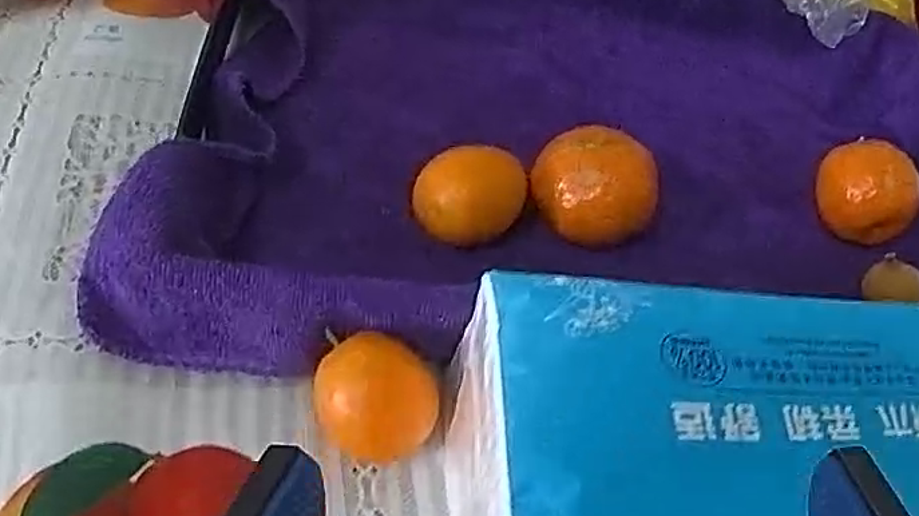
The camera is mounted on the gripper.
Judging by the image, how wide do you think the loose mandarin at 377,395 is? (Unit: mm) Approximately 34 mm.
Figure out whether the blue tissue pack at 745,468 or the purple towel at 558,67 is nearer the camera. The blue tissue pack.
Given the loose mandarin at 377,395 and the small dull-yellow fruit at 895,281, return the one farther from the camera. The small dull-yellow fruit.
